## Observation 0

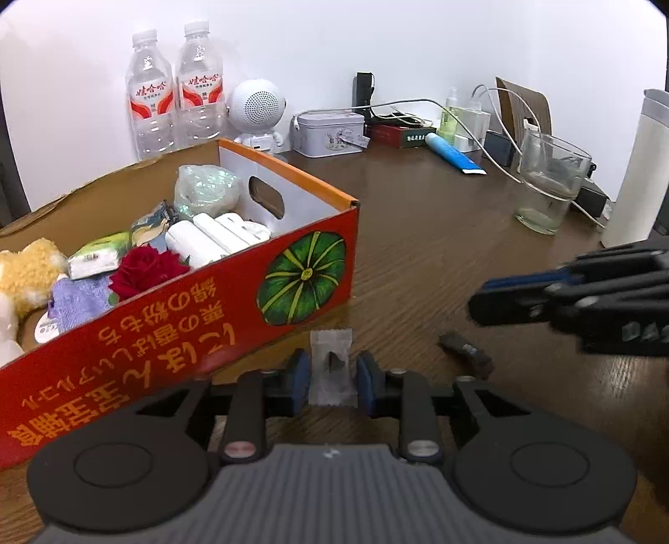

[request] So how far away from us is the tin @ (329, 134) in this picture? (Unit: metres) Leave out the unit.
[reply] 0.440
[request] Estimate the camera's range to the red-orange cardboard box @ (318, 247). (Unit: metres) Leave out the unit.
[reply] 0.160
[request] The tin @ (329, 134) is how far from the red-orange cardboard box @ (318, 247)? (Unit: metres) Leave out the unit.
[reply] 0.348
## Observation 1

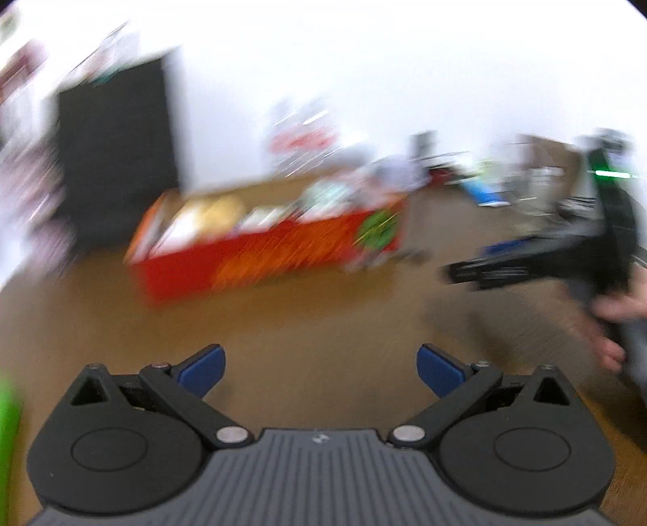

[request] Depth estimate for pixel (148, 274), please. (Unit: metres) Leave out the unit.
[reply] 0.282
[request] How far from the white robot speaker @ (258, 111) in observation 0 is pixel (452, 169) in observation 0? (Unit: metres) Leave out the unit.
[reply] 0.299
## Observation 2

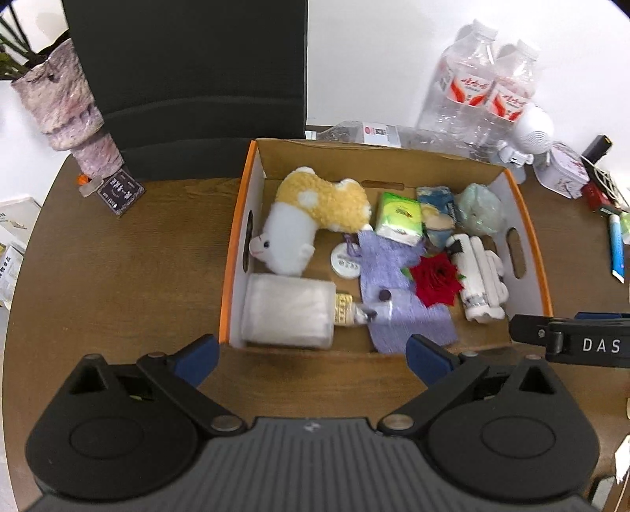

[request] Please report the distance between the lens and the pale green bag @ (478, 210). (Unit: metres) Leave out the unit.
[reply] 0.307
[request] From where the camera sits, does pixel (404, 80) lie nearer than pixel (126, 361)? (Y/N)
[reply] N.
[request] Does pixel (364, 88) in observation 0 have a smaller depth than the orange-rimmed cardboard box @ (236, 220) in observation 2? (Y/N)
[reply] N.
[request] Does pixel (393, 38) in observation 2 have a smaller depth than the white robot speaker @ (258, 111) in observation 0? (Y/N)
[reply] Y.
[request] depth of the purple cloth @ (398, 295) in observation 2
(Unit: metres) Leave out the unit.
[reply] 0.303
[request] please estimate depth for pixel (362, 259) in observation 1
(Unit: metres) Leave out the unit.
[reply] 0.378
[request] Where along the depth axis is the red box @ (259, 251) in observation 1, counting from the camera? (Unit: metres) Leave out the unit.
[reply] 0.322
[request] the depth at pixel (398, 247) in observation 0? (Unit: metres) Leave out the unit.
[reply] 0.264
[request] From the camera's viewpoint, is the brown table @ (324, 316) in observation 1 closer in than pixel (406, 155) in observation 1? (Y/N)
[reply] Y.
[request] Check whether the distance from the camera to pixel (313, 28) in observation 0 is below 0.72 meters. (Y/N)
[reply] Y.
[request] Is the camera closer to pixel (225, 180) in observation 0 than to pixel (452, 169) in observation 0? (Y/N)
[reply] Y.
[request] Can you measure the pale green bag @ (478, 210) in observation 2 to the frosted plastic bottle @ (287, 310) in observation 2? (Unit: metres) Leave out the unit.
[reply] 0.245
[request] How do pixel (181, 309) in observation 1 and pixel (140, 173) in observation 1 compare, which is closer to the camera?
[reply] pixel (181, 309) in observation 1
